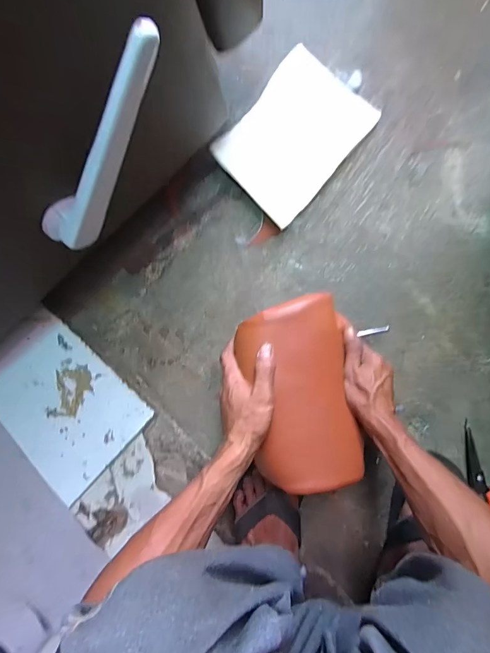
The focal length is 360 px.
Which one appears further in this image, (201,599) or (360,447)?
(360,447)

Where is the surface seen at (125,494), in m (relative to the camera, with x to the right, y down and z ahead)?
(-0.197, 0.282, 0.617)

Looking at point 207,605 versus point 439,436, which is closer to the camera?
point 207,605

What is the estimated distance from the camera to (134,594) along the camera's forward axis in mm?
224

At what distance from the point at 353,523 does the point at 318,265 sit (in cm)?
41.5

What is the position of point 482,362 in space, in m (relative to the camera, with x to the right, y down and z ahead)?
(0.357, 0.055, 0.512)

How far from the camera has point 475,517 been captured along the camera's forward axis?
329 mm

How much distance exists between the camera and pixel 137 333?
617mm

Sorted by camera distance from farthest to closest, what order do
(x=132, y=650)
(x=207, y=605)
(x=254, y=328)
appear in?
(x=254, y=328) > (x=207, y=605) > (x=132, y=650)

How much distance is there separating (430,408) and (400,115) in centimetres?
44.0

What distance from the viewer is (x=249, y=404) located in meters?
0.43

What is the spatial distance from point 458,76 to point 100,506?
0.86 m

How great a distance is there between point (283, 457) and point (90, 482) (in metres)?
0.36

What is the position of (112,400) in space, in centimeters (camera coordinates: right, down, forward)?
(-21.8, 12.3, 61.6)

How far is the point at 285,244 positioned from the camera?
561 millimetres

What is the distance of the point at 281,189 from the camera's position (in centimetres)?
53.9

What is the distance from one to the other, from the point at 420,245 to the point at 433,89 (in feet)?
0.72

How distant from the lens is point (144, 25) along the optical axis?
0.842ft

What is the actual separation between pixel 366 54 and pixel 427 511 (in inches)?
24.28

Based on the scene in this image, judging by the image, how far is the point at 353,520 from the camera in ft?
1.84

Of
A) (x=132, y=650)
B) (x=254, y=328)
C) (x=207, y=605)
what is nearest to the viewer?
(x=132, y=650)

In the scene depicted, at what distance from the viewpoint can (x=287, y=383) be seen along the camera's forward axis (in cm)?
45.9

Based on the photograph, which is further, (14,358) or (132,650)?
(14,358)
